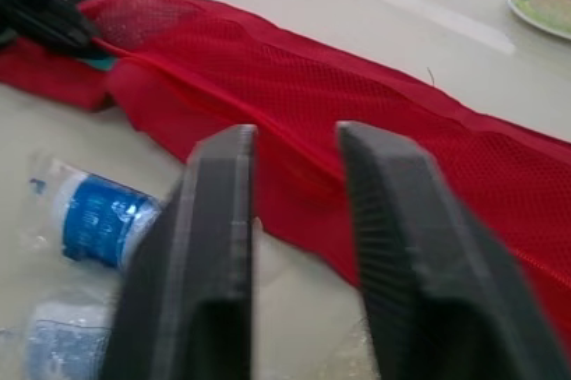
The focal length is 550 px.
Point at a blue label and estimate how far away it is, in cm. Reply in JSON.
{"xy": [102, 211], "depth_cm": 23.8}
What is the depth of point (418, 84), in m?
0.361
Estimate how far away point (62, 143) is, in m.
0.312
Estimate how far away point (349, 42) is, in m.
0.441
